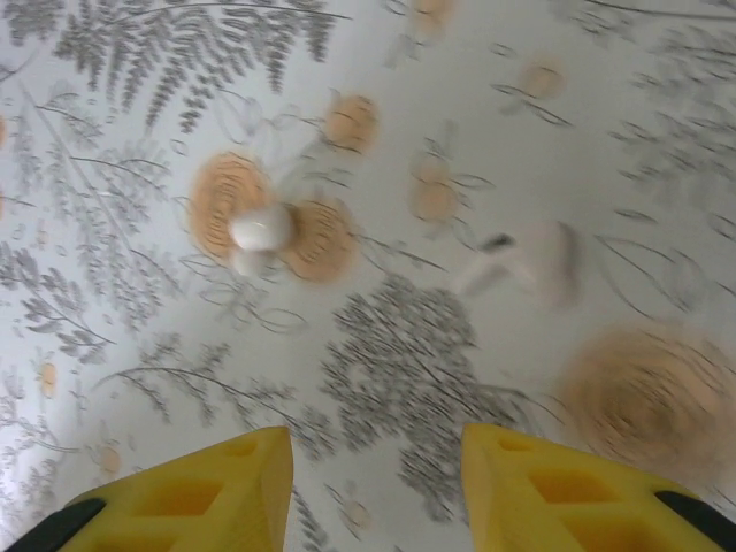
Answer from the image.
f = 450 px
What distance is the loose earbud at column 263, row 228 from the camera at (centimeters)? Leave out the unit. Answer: 14.6
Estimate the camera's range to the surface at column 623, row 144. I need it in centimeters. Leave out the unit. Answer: 11.1
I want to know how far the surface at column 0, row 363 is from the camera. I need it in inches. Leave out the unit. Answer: 9.5
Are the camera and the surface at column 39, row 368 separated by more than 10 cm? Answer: yes
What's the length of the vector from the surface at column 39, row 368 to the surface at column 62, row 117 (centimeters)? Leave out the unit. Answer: 12.5
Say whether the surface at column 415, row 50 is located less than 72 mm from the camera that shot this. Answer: no
